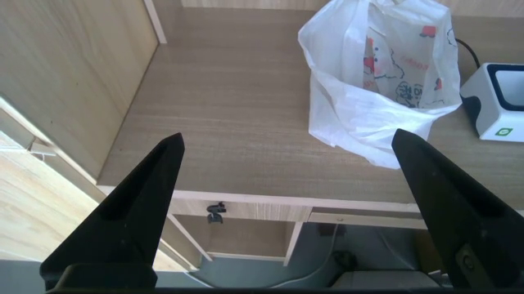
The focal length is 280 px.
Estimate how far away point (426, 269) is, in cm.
90.5
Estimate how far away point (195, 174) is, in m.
0.383
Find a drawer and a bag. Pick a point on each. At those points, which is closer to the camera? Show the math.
Drawer: pixel (266, 211), depth ≈ 45.4 cm
Bag: pixel (379, 45), depth ≈ 50.1 cm
Compare the depths: 45.4 < 50.1
Closer to the camera: drawer
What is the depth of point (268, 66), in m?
0.504
